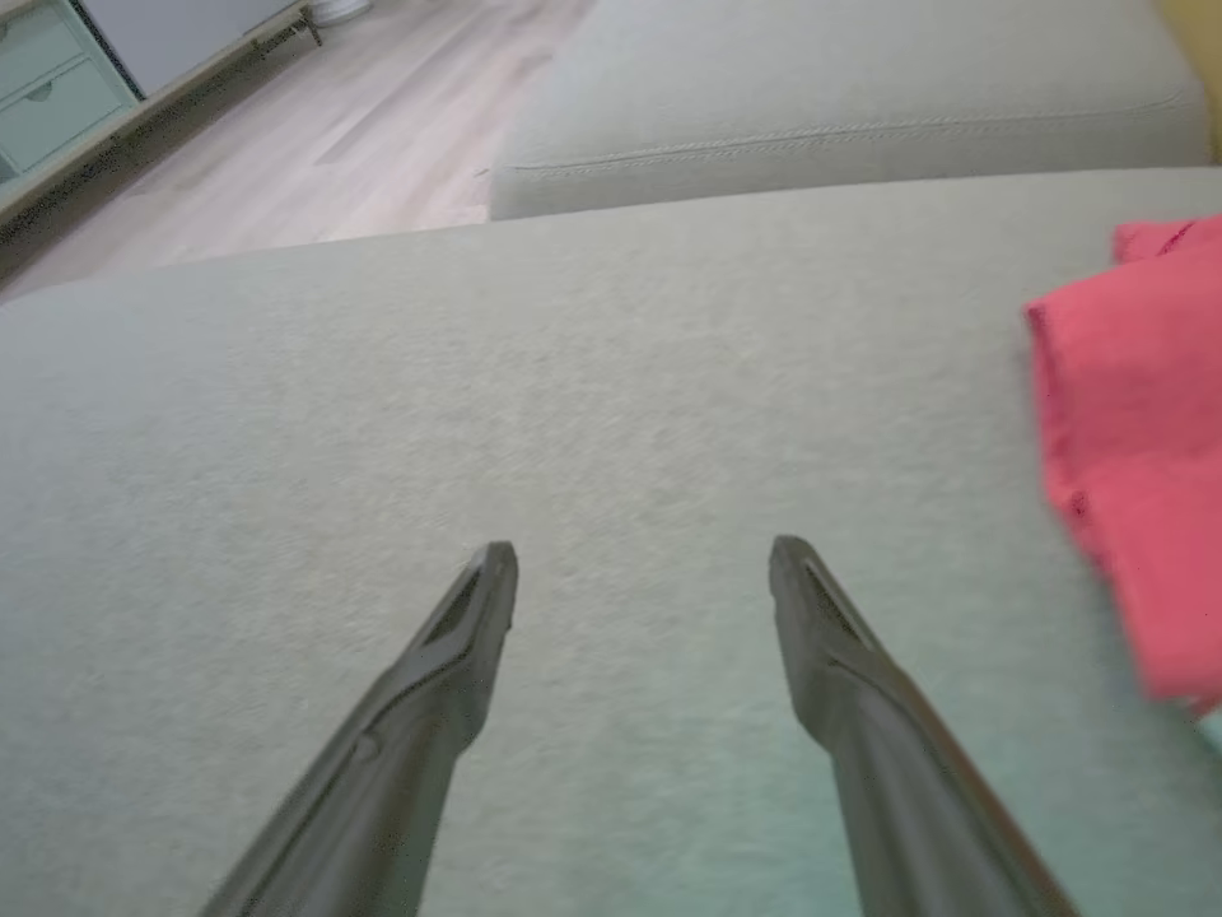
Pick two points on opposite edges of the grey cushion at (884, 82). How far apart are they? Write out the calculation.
Actual size ~ 48.9 cm
Edge pixels: (523, 111), (1182, 60)
Apparent size = sqrt((1182 - 523)**2 + (111 - 60)**2) = 661 px
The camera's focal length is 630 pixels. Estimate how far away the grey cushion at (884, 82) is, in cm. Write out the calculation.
Depth = focal length * actual size / apparent size = 630 * 48.9 / 661 = 46.6 cm
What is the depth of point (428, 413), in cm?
24.7
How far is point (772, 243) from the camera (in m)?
0.284
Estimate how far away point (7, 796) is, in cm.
19.1
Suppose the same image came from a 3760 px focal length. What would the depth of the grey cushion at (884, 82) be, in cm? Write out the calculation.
Depth = focal length * actual size / apparent size = 3760 * 48.9 / 661 = 278.2 cm
